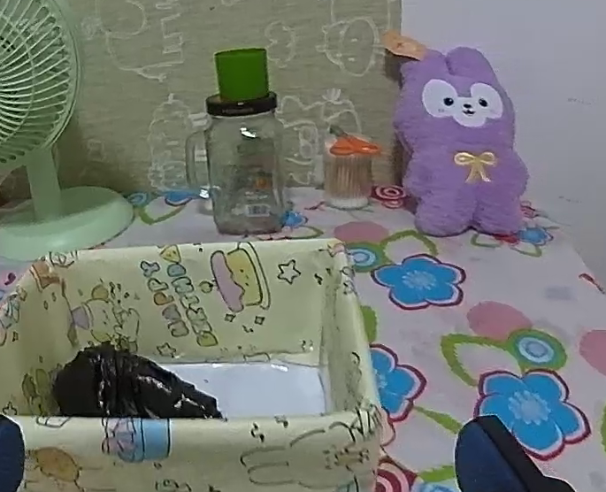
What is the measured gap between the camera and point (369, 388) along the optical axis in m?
0.215

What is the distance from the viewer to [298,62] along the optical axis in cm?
62.3

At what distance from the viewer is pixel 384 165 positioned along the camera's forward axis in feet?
2.221

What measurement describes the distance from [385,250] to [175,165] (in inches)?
12.10

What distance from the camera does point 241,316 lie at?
0.342 m

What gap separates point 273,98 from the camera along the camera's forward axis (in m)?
0.519

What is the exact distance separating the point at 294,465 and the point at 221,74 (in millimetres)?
400

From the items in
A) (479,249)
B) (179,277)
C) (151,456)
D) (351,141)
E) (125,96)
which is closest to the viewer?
(151,456)

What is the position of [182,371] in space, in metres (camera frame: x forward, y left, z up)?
(0.350, 0.079, -0.083)

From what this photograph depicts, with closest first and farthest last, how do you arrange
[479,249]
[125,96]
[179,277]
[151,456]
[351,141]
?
[151,456] < [179,277] < [479,249] < [351,141] < [125,96]

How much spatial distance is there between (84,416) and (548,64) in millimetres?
638

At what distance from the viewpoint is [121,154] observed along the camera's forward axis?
0.672 metres

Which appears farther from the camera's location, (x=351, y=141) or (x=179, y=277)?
(x=351, y=141)

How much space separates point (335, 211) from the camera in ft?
2.004

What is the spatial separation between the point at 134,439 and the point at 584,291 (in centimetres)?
41.0

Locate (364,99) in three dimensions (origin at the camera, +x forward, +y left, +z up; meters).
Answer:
(0.642, -0.077, 0.177)

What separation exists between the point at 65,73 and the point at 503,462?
18.62 inches

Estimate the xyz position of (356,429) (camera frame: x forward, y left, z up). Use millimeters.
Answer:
(200, -22, -70)

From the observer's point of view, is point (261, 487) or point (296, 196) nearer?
point (261, 487)

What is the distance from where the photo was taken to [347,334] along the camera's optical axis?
10.13 inches

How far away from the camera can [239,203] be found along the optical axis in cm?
54.4

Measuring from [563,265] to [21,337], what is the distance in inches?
18.47

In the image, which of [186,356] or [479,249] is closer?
[186,356]
